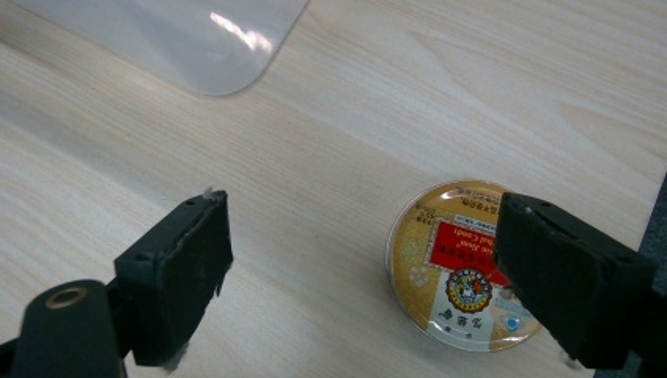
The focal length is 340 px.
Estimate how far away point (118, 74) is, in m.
0.192
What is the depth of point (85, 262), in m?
0.171
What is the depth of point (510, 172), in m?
0.172
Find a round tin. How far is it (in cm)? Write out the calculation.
Location: (460, 303)
Edge pixels: (436, 188), (476, 350)
Size in the image = √((476 - 436)² + (350 - 188)²) = 167 px
Actual size ≈ 6.7 cm
Depth = focal length · actual size / size in the image = 340 · 6.7 / 167 = 13.6 cm
